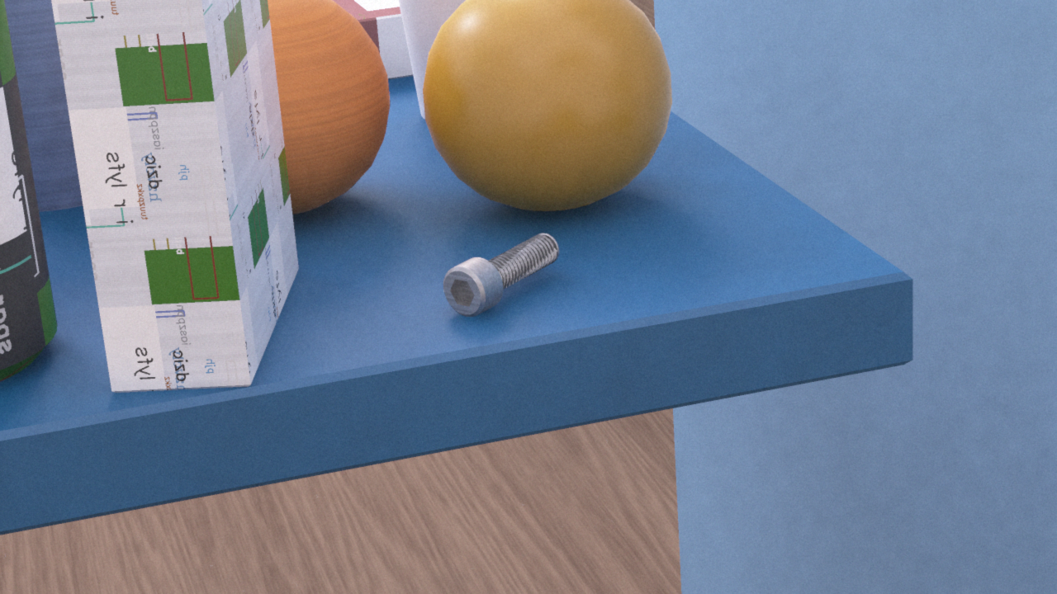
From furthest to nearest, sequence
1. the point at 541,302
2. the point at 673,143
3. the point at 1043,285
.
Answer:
the point at 1043,285 > the point at 673,143 > the point at 541,302

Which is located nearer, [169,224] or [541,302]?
[169,224]

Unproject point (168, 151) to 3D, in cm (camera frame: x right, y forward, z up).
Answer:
(-9.4, 53.0, 3.8)

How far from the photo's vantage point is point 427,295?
2.001 feet

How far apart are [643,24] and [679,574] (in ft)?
3.591

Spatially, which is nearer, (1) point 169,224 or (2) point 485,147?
(1) point 169,224

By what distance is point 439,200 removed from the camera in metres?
0.695

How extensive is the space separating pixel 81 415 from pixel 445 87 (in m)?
0.171

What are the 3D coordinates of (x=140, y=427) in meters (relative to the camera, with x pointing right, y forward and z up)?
(-0.104, 0.546, -0.035)

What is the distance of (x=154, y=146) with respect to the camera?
1.737 ft

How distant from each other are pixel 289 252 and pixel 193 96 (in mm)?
107

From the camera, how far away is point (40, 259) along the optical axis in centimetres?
57.3

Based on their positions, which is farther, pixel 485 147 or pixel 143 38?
pixel 485 147

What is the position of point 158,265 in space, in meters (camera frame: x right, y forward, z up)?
(-0.099, 0.541, 0.008)

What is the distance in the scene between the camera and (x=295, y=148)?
0.652 metres

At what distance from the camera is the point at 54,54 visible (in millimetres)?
690

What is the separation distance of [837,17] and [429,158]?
0.395m

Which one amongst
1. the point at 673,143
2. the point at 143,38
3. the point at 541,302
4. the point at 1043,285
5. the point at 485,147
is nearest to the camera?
the point at 143,38

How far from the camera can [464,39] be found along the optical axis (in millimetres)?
645

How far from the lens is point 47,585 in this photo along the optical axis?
1756mm

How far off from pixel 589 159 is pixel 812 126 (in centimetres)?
50.5

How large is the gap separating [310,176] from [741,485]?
0.727 metres

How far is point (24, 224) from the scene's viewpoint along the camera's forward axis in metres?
0.562
